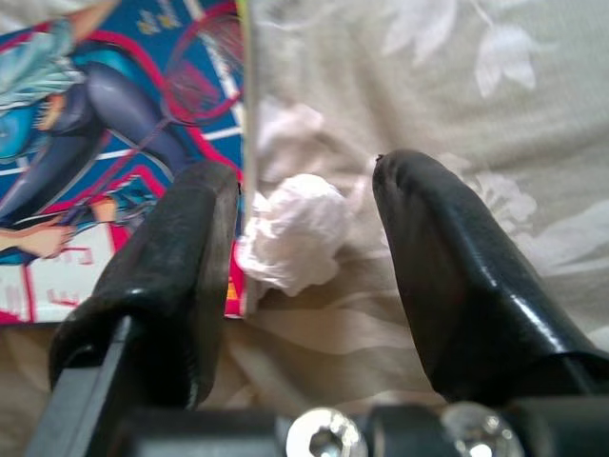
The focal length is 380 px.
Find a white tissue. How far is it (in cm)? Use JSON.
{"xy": [295, 232], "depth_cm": 11.9}
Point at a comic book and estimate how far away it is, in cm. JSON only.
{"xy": [121, 90], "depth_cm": 15.8}
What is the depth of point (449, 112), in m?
0.137
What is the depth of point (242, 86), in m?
0.150
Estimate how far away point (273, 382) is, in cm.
14.0
